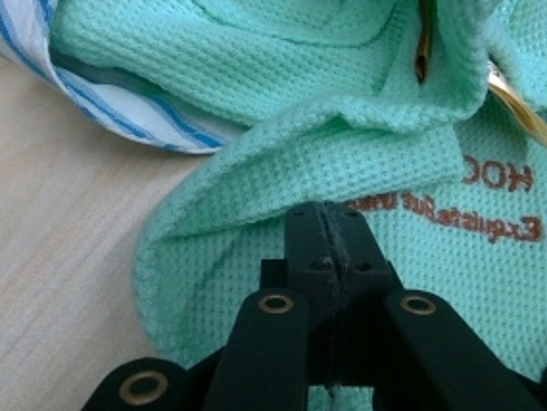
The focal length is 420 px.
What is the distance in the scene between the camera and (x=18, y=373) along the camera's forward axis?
0.319 ft

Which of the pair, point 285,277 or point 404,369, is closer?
point 404,369

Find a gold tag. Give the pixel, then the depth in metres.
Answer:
(528,120), 0.103 metres

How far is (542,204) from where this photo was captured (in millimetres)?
106

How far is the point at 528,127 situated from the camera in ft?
0.35

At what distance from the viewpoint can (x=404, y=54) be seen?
0.12m

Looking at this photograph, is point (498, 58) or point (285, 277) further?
point (498, 58)

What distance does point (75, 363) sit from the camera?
0.10 metres

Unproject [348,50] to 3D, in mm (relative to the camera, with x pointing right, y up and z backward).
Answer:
(24, 50, -134)

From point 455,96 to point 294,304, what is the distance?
67mm

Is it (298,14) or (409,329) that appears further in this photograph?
(298,14)

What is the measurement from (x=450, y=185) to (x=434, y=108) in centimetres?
2.0

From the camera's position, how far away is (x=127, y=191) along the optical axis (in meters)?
0.12

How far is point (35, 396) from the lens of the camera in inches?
3.78

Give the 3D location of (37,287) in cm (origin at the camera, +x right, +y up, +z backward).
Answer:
(-5.8, -2.0, -10.4)

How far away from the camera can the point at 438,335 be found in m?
0.06

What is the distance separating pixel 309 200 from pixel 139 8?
73 mm

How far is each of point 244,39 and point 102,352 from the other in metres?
0.09
